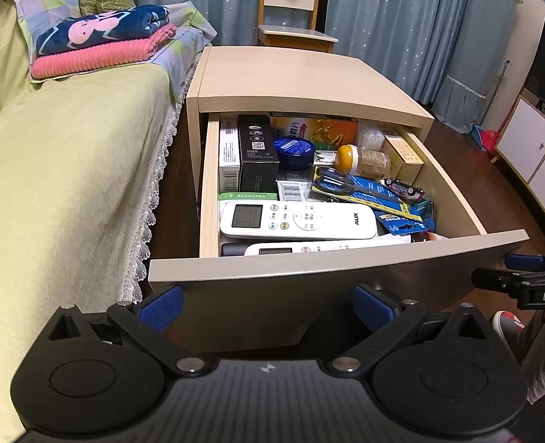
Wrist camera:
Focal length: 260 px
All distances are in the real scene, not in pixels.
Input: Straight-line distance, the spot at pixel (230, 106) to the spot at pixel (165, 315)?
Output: 29.4 cm
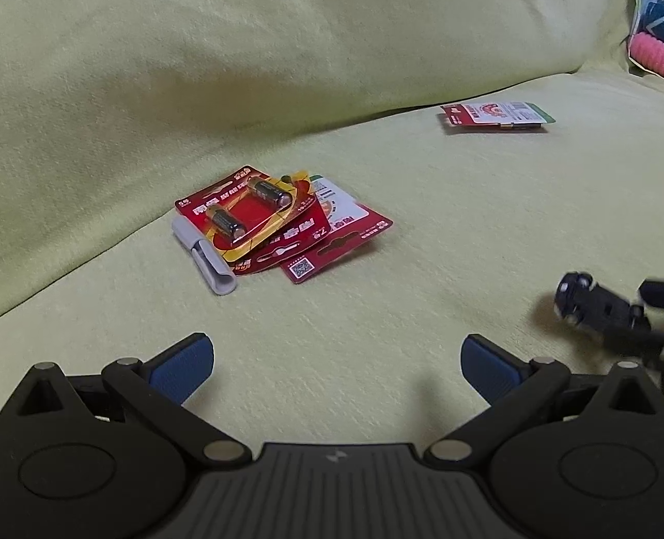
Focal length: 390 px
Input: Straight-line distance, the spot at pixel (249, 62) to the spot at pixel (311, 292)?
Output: 21.9 cm
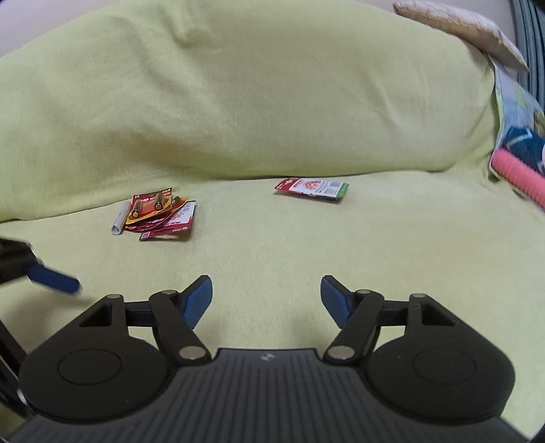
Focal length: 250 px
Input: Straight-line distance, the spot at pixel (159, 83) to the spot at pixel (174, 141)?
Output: 9.5 cm
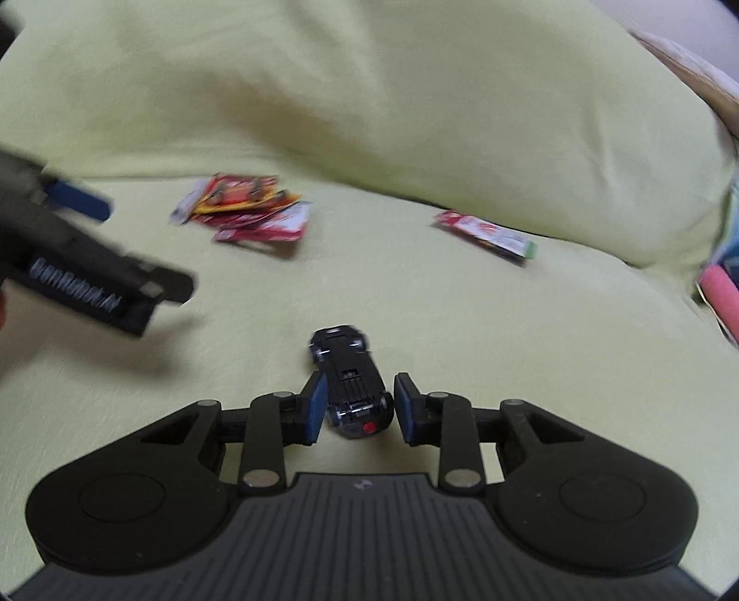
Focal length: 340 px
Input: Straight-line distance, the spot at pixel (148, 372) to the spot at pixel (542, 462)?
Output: 18.2 cm
